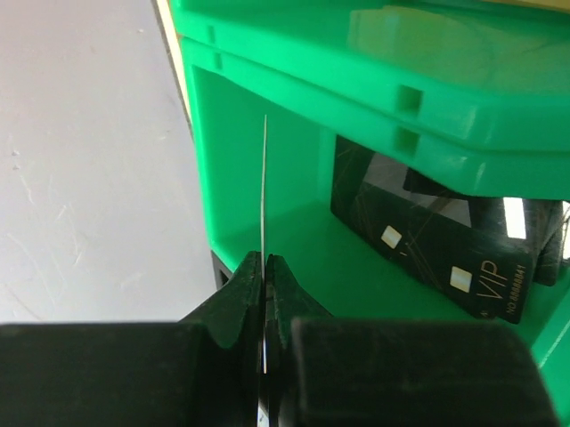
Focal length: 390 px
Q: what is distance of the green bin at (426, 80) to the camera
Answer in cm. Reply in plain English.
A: The green bin at (426, 80) sits about 7.8 cm away.
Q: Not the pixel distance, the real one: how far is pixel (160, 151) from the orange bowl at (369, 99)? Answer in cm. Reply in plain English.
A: I don't see the orange bowl anywhere in the frame.
